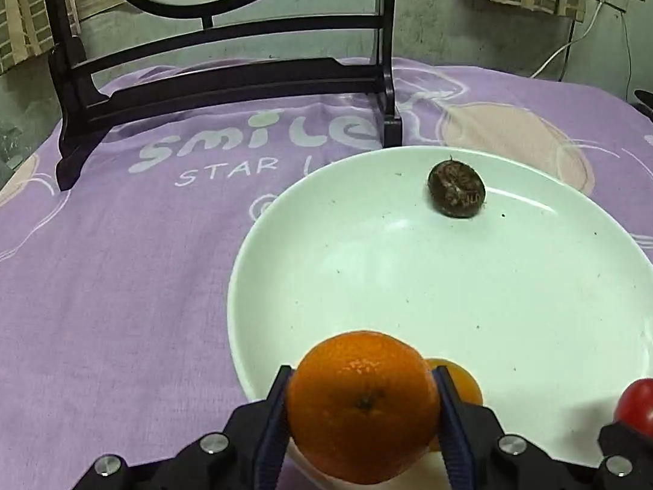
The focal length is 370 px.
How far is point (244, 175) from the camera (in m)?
0.263
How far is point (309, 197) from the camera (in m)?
0.221
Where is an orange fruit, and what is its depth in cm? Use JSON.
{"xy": [363, 396], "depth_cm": 8.7}
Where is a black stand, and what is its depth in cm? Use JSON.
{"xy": [92, 113], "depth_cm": 29.7}
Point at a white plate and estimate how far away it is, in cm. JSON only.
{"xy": [537, 292], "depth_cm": 20.7}
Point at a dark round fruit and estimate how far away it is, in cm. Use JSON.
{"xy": [457, 189], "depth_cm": 23.4}
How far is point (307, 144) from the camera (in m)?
0.297
